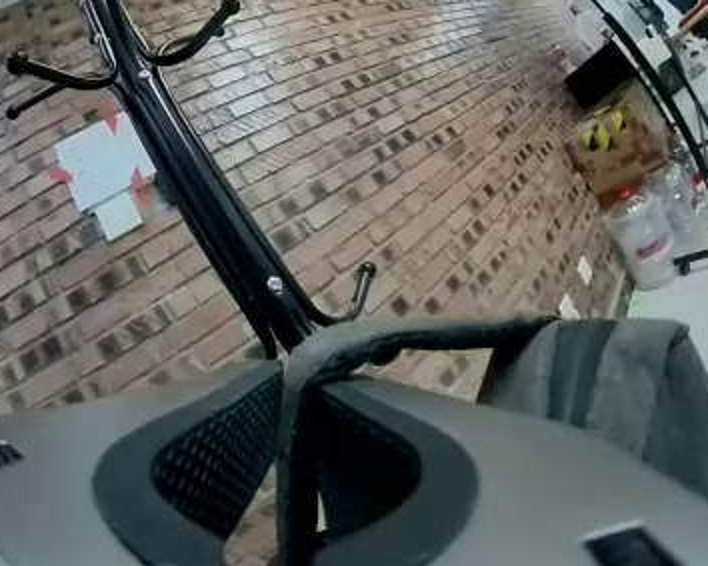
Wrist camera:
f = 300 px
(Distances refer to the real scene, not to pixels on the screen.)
Going straight from the spot at (549, 15) to the spot at (243, 95) covers 264.3 cm.
Going straight from the spot at (447, 307) to the spot at (315, 163) covers 49.9 cm.
Going straight from the spot at (117, 141) to the spot at (467, 207) covers 96.0 cm.
The scene depth at the spot at (447, 307) is 79.6 cm.
Between the spot at (117, 141) and the spot at (243, 95), the one closer to the camera is the spot at (117, 141).
The spot at (315, 163) has a depth from the camera of 69.5 cm.
The spot at (277, 155) lies at roughly 65.8 cm from the camera.
The camera is separated from the spot at (549, 15) by 163.6 cm.
